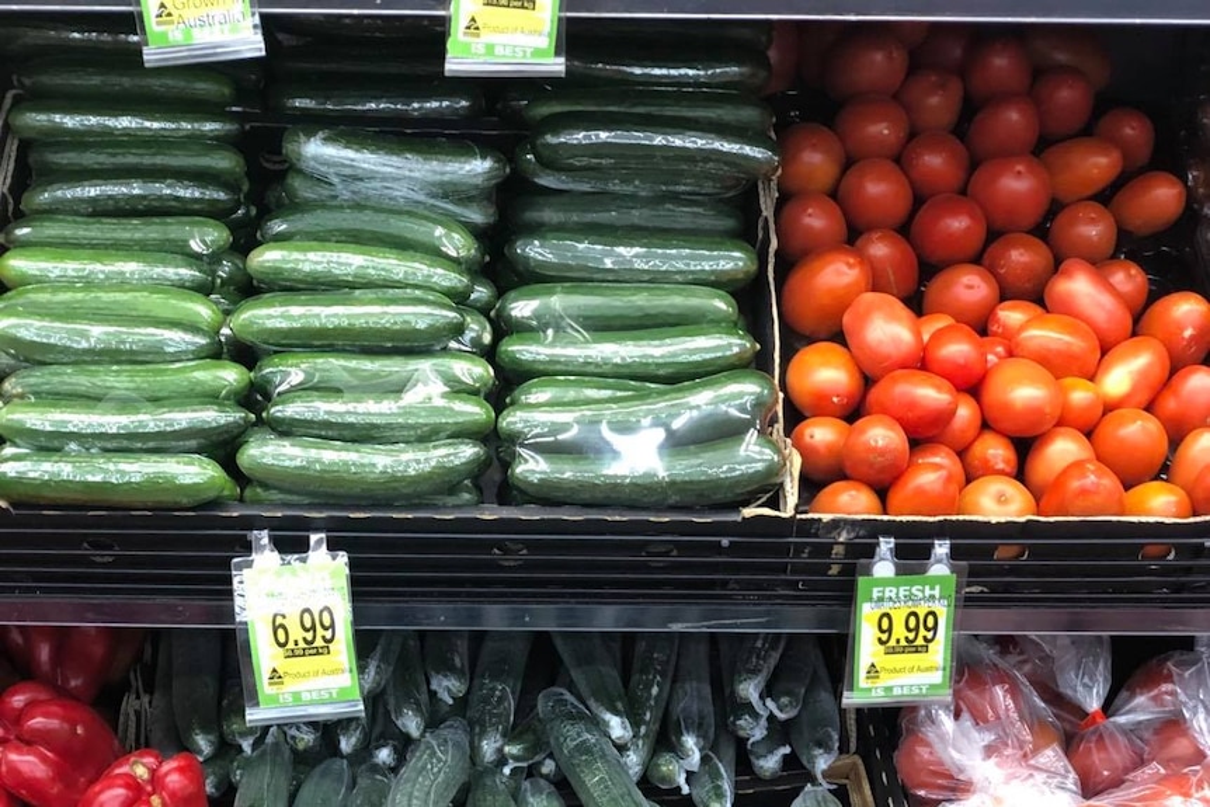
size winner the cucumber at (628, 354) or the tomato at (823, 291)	cucumber
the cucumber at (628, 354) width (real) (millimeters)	31
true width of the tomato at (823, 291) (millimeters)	46
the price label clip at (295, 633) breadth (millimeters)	70
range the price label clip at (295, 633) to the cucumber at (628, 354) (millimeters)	280
